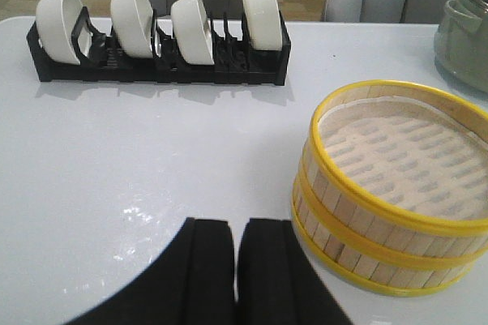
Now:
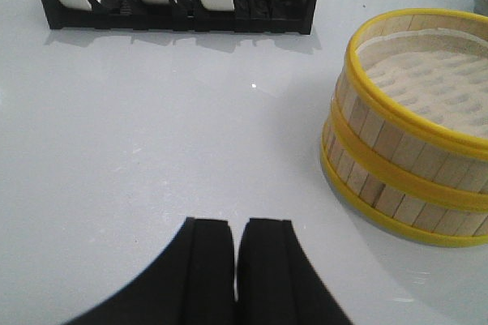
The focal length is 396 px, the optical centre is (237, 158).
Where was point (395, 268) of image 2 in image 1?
[355, 319]
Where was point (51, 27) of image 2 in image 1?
[41, 80]
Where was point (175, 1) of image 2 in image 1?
[158, 54]
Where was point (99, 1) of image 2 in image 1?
[86, 55]
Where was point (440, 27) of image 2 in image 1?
[395, 94]
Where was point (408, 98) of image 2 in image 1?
[365, 165]
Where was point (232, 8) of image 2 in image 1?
[211, 62]
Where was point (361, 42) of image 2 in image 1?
[325, 112]
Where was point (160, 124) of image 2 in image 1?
[145, 179]
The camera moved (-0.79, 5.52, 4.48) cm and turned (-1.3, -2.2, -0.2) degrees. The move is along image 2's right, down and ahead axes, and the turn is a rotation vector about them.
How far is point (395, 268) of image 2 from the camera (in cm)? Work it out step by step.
Same point in image 1: (355, 319)
Lens distortion: small
Corrected for the turn = (355, 319) rotated by (1.3, 2.2, 0.2) degrees = (370, 311)
Parallax in y = 311 − 268 = 43 px
Pixels from centre = 311 − 158 = 153 px
Depth = (focal length × move down − pixels from centre × move ahead) ÷ parallax = (396 × 5.52 − 153 × 4.48) ÷ 43 = (2185.92 − 685.44) ÷ 43 = 1500.48 ÷ 43 = 34.9 cm
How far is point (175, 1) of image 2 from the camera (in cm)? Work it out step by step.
Same point in image 1: (158, 54)
Lens distortion: small
Corrected for the turn = (158, 54) rotated by (1.3, 2.2, 0.2) degrees = (174, 45)
Parallax in y = 45 − 1 = 44 px
Pixels from centre = 45 − 158 = -113 px
Depth = (focal length × move down − pixels from centre × move ahead) ÷ parallax = (396 × 5.52 − (-113) × 4.48) ÷ 44 = (2185.92 − (-506.24)) ÷ 44 = 2692.16 ÷ 44 = 61.2 cm
